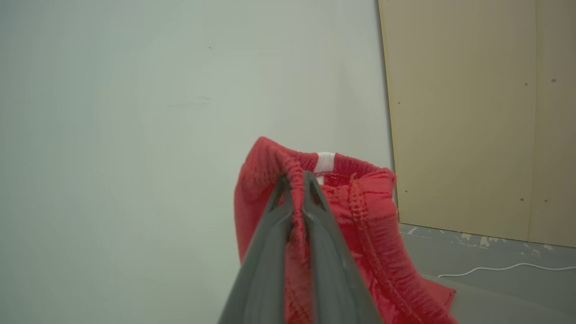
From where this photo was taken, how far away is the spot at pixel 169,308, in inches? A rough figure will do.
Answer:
I'd estimate 16 inches.
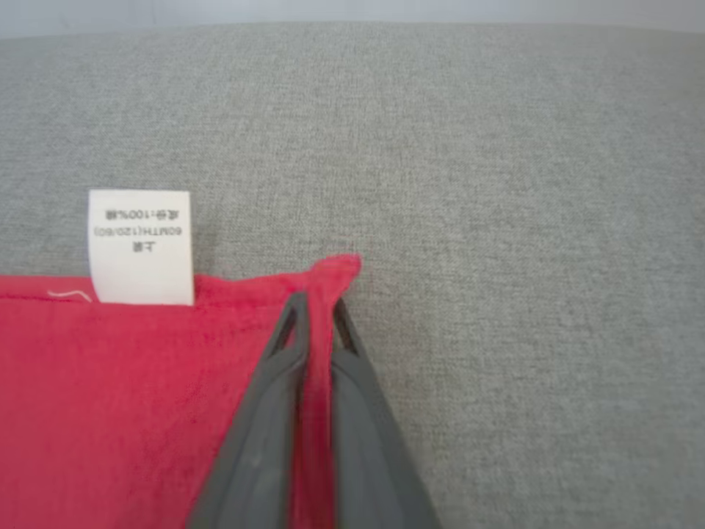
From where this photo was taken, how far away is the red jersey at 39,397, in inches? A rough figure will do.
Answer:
I'd estimate 3 inches.
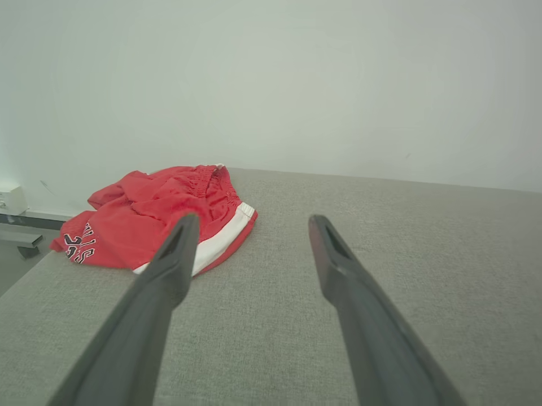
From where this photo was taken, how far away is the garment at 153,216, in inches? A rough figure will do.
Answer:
I'd estimate 13 inches.
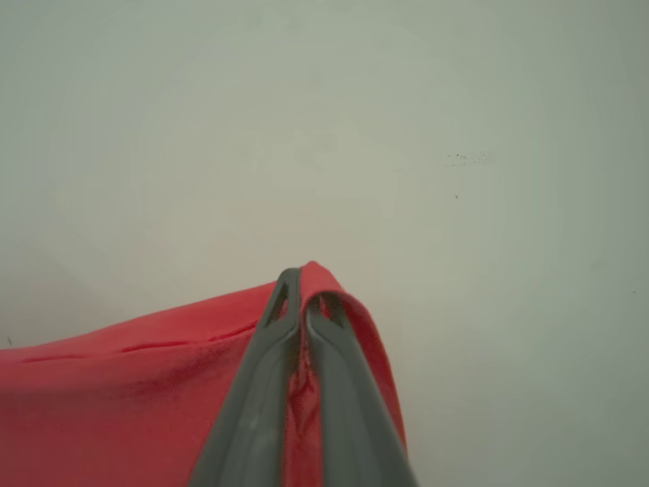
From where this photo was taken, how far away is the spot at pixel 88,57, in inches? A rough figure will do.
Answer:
I'd estimate 10 inches.
